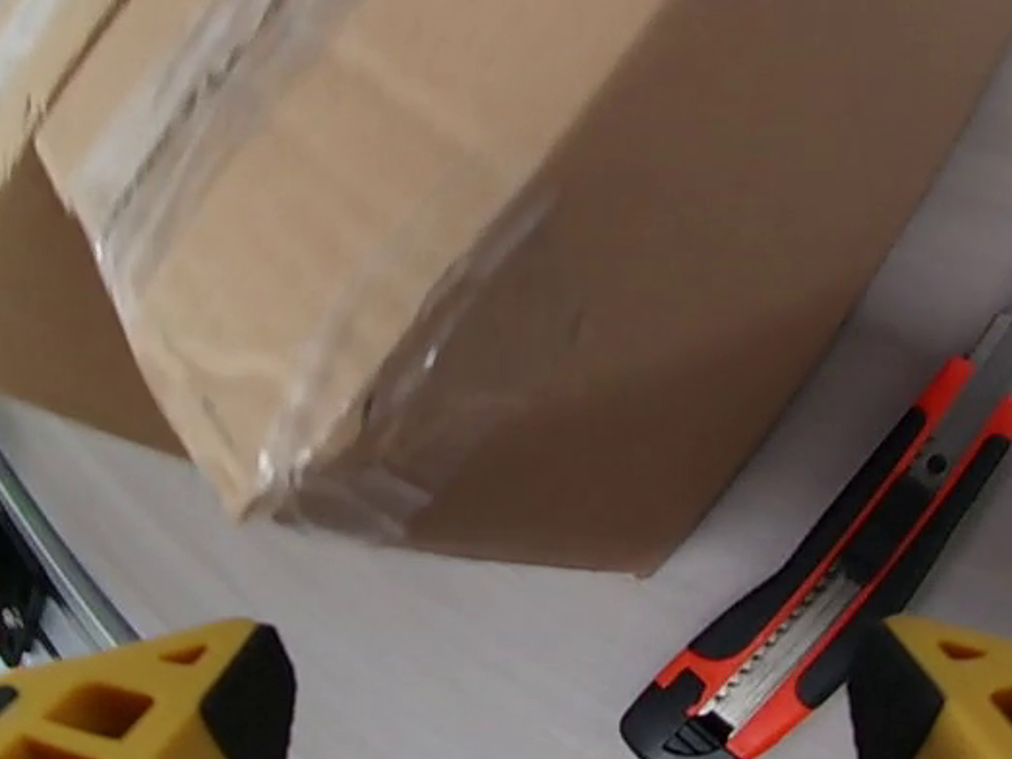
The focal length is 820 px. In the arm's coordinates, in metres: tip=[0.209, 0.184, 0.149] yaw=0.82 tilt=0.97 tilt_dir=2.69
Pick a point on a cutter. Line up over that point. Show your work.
Cutter: at (869, 535)
Spot straight below the gripper: (779, 629)
Offset right in the picture ~ 0.025 m
Offset up in the picture ~ 0.023 m
Picture right, in the arm's axes = (cos(yaw), sin(yaw)) = (cos(0.82), sin(0.82)) = (0.682, 0.731)
Picture up, in the arm's axes = (-sin(yaw), cos(yaw)) = (-0.731, 0.682)
Move = offset right * picture right + offset up * picture up = 0.025 * (0.682, 0.731) + 0.023 * (-0.731, 0.682) = (0.000, 0.034) m
New position = tip + move = (0.209, 0.184) + (0.000, 0.034) = (0.209, 0.218) m
Length of the move = sqrt(0.000**2 + 0.034**2) = 0.034 m
Lined up before the move (within 0.02 m)? 0.034 >= 0.02, so no
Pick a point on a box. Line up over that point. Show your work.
Box: at (550, 119)
Spot straight below the gripper: (779, 629)
Offset right in the picture ~ 0.004 m
Offset up in the picture ~ 0.063 m
Picture right, in the arm's axes = (cos(yaw), sin(yaw)) = (cos(0.82), sin(0.82)) = (0.682, 0.731)
Picture up, in the arm's axes = (-sin(yaw), cos(yaw)) = (-0.731, 0.682)
Move = offset right * picture right + offset up * picture up = 0.004 * (0.682, 0.731) + 0.063 * (-0.731, 0.682) = (-0.043, 0.046) m
New position = tip + move = (0.209, 0.184) + (-0.043, 0.046) = (0.166, 0.230) m
Length of the move = sqrt((-0.043)**2 + 0.046**2) = 0.063 m
Lined up before the move (within 0.02 m)? 0.063 >= 0.02, so no
